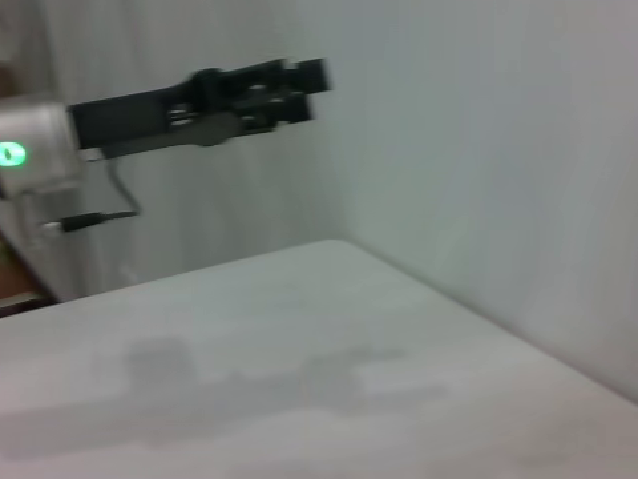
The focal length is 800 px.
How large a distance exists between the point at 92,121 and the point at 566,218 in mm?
402

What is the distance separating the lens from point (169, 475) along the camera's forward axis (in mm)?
551

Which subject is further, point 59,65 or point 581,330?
point 59,65

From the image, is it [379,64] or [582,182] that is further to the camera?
[379,64]

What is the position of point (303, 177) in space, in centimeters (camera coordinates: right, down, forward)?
(-1.8, -7.2, 93.7)

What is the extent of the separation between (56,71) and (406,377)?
52.62 inches

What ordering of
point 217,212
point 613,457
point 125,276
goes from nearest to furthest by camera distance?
point 613,457 → point 217,212 → point 125,276

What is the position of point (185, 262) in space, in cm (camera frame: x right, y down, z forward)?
(-22.3, 3.9, 134.3)

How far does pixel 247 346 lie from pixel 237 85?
1.352ft

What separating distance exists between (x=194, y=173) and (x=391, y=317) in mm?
571

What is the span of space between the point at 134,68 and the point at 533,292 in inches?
34.30

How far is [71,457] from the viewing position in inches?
22.73

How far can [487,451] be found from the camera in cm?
55.6

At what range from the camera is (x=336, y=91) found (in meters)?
0.835

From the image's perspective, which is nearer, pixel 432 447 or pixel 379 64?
pixel 432 447

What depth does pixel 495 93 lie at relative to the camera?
0.644m

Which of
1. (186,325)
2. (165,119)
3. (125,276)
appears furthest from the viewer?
(125,276)

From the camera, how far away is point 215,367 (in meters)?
0.670

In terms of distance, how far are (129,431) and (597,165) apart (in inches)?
15.32

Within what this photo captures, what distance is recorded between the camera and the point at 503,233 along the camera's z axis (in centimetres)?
67.8

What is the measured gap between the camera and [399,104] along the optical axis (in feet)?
2.464

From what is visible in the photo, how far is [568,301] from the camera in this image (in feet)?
2.082

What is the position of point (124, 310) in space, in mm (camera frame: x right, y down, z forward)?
(-185, 67, 767)
